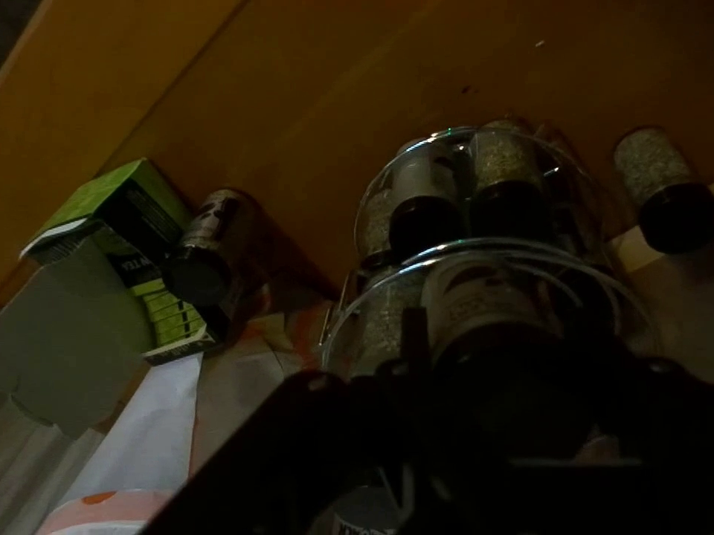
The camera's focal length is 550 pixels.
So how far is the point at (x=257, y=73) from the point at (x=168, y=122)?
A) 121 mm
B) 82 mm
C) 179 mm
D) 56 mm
B) 82 mm

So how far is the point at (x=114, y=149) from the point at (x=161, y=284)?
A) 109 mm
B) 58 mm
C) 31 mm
A) 109 mm

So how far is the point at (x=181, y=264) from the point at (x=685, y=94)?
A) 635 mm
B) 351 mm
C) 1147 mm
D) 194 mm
B) 351 mm

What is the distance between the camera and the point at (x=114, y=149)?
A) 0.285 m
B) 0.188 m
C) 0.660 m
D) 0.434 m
D) 0.434 m

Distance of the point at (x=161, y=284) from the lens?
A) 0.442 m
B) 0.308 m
A) 0.442 m

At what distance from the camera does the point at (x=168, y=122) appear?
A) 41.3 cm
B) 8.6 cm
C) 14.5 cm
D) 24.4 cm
A) 41.3 cm

